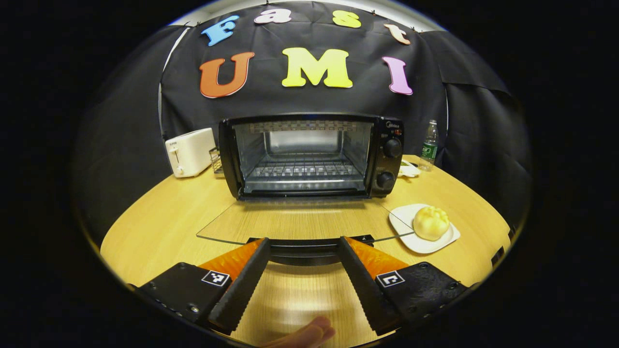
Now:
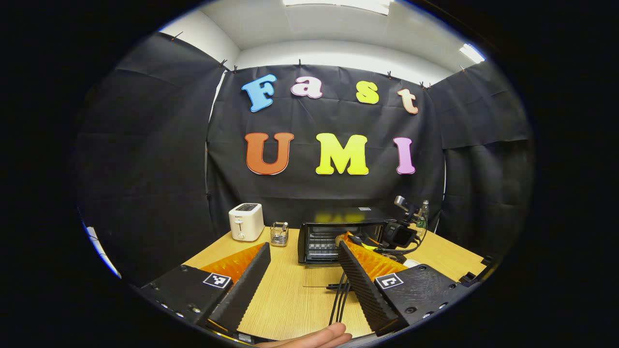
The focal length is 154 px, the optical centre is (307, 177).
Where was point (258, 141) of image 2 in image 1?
[213, 67]
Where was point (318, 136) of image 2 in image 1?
[285, 51]
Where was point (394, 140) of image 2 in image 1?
[384, 58]
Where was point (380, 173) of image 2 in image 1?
[367, 88]
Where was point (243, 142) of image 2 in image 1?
[197, 72]
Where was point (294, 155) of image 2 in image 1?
[255, 71]
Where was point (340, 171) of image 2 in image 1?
[314, 82]
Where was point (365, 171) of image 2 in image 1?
[348, 84]
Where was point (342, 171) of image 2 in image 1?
[317, 82]
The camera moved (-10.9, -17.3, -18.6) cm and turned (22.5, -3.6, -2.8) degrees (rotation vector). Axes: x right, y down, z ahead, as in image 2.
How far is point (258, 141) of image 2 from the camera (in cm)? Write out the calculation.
Match in image 1: (213, 67)
Lens distortion: too large to triangulate
Depth ≈ 88.2 cm
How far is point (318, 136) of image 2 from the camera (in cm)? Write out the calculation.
Match in image 1: (285, 51)
Lens distortion: too large to triangulate
Depth ≈ 88.7 cm
